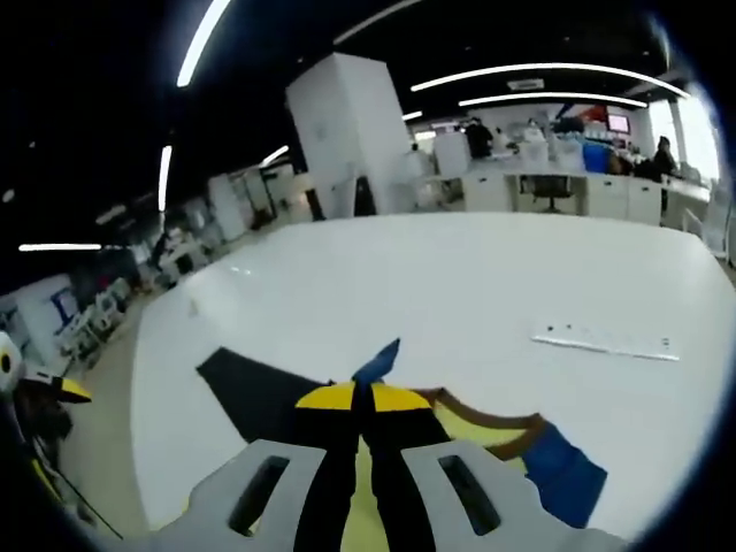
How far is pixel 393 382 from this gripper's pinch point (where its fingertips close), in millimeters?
184

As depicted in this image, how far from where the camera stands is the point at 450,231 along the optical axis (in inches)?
28.10

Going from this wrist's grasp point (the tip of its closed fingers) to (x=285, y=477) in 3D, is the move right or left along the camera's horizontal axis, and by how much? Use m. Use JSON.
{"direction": "left", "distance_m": 0.031}

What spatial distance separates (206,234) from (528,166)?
18.881 ft

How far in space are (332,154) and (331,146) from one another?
105 mm

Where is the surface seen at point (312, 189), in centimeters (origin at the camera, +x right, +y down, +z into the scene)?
(-74.7, -128.0, 335.3)

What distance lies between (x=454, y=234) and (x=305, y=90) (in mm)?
3007

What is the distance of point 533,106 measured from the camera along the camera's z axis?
11.491 ft

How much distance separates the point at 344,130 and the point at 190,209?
156.81 inches

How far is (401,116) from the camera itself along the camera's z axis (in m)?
2.767

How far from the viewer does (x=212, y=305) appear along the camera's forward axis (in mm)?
711

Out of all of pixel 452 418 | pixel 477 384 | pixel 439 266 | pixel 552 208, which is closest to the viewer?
pixel 452 418

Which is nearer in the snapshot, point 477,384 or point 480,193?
point 477,384

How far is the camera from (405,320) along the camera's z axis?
40.1 centimetres

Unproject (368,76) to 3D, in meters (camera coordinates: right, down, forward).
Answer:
(0.065, -2.503, 2.287)

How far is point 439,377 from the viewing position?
0.902ft

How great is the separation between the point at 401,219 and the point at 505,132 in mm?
5502

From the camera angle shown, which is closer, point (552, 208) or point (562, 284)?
point (562, 284)

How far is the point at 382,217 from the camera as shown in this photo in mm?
1100

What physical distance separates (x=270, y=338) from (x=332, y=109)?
9.220 ft

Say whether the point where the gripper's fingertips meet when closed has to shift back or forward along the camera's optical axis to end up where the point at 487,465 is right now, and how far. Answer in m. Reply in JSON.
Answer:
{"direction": "back", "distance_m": 0.082}

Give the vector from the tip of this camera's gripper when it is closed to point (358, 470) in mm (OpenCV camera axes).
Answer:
(-16, 139, 59)

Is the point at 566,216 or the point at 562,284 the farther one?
the point at 566,216

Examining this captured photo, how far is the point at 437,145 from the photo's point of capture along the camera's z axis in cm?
197.5

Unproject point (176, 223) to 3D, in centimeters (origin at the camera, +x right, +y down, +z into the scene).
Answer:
(-400.7, -113.8, 401.5)

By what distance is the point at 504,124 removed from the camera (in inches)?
165.58

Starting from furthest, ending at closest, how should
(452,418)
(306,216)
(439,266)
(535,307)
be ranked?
(306,216)
(439,266)
(535,307)
(452,418)
